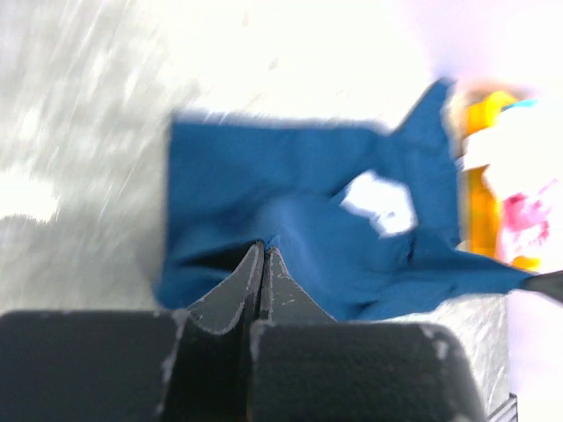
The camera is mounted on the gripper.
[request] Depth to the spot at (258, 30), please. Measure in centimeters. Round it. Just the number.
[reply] 40
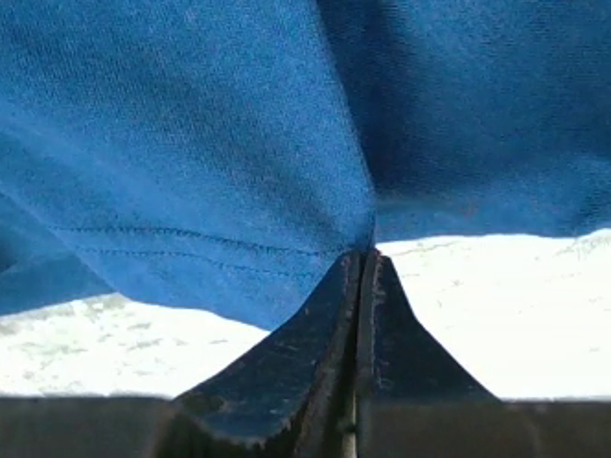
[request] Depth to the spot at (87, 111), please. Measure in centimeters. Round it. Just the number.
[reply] 16
